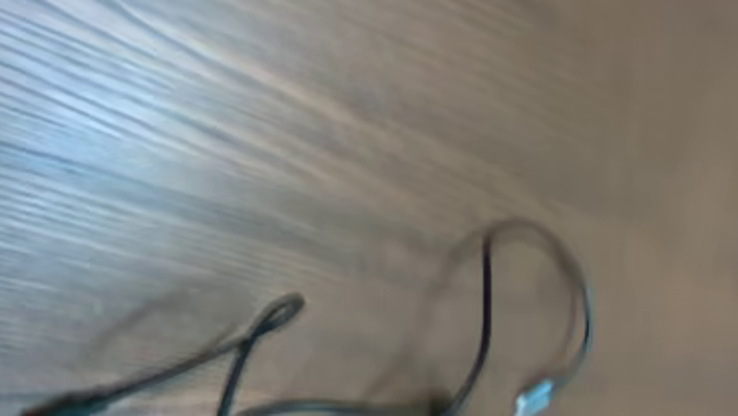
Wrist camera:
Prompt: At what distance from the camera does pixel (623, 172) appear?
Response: 49.0cm

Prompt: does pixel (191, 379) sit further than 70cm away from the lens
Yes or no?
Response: no

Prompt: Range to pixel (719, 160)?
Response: 56.1cm

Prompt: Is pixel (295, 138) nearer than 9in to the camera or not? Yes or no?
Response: no

